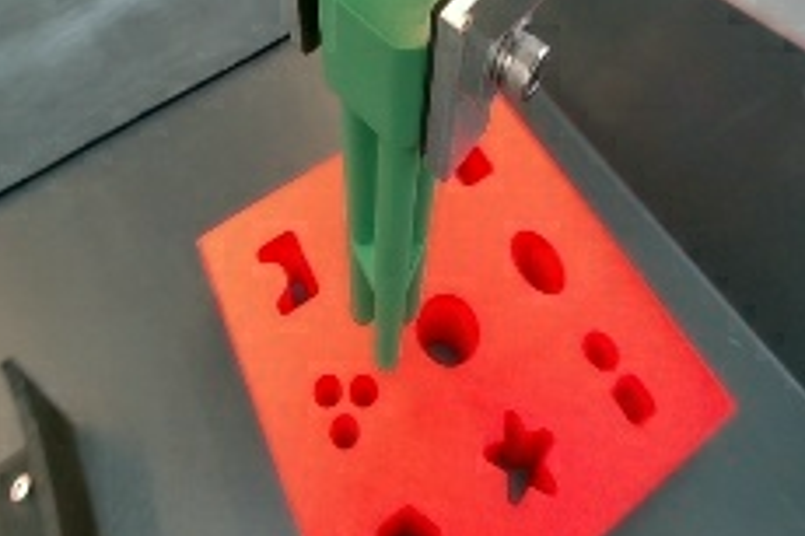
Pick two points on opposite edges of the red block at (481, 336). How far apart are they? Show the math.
Physical size ≈ 22.4 cm
Edges: (284, 483), (610, 241)
Apparent size = √((610 − 284)² + (483 − 241)²) = 406 px
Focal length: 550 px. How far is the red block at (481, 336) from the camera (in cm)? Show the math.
Depth = focal length × physical size / apparent size = 550 × 22.4 / 406 = 30.3 cm
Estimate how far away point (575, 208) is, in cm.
35.3
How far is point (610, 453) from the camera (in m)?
0.283
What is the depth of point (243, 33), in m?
0.493
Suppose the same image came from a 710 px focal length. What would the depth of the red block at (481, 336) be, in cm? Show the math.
Depth = focal length × physical size / apparent size = 710 × 22.4 / 406 = 39.2 cm
